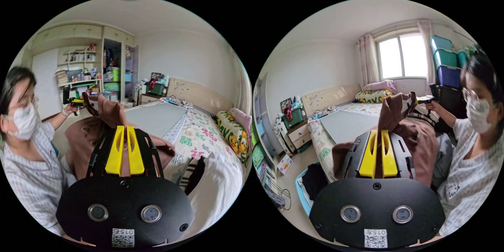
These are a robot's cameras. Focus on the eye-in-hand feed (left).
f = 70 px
Report the depth value at the point at (126, 70). Reply in plain English.
The camera is 2.27m from the point at (126, 70).
Report the depth value at the point at (176, 72). Reply in plain English.
The camera is 1.49m from the point at (176, 72).
Report the depth value at the point at (160, 114). Reply in plain English.
The camera is 0.78m from the point at (160, 114).
Report the depth value at the point at (124, 63). Reply in plain English.
The camera is 1.99m from the point at (124, 63).
Report the depth value at the point at (82, 68). Reply in plain English.
The camera is 1.69m from the point at (82, 68).
Report the depth value at the point at (191, 116). Reply in plain English.
The camera is 0.86m from the point at (191, 116).
what is distance of the point at (124, 66) to the camera
Reply in plain English.
About 2.03m from the camera.
Based on this photo, what's the distance between the point at (191, 116) and the point at (160, 114)? Reply in plain English.
0.59m or so.
